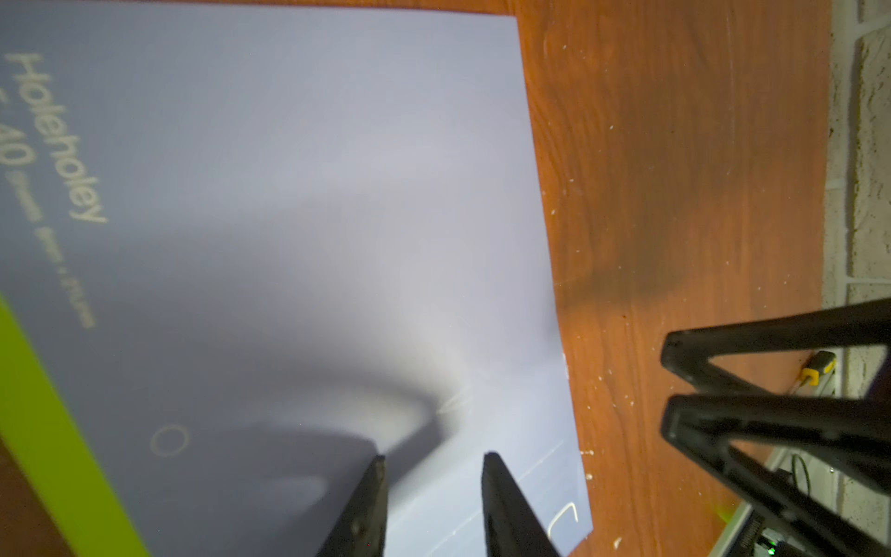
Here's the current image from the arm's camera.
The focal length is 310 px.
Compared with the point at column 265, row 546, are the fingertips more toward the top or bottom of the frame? top
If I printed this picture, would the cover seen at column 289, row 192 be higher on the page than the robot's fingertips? yes
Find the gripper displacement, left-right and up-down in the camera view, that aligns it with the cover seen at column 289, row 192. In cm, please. left by 4.0; up by 7.1
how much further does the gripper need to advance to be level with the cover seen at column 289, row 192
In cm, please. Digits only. 2.1
